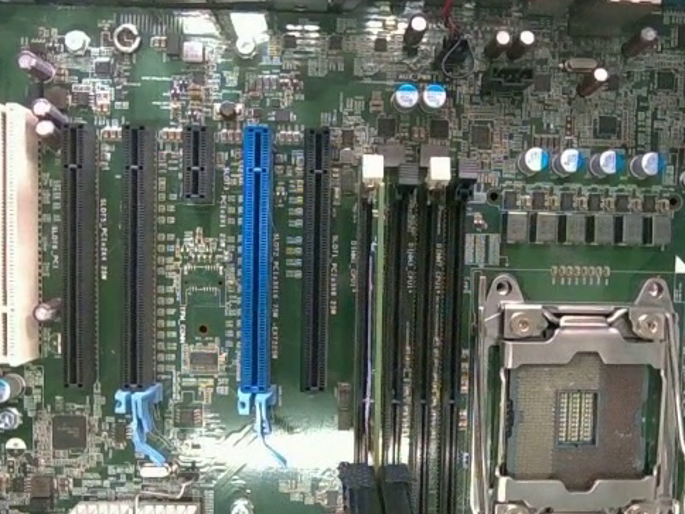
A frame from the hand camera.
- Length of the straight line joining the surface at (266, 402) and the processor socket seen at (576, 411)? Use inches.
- Between the surface at (266, 402) and the processor socket seen at (576, 411), the distance is 4.4 inches.
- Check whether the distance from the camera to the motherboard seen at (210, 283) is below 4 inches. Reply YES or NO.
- NO
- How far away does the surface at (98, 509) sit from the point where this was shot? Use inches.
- The surface at (98, 509) is at a depth of 7.6 inches.
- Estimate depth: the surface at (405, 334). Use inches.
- The surface at (405, 334) is at a depth of 7.8 inches.
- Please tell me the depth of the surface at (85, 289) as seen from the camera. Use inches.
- In this image, the depth of the surface at (85, 289) is roughly 7.6 inches.
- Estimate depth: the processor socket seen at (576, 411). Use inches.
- The processor socket seen at (576, 411) is at a depth of 7.9 inches.
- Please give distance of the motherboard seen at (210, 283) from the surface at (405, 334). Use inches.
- The actual distance between the motherboard seen at (210, 283) and the surface at (405, 334) is close to 2.8 inches.
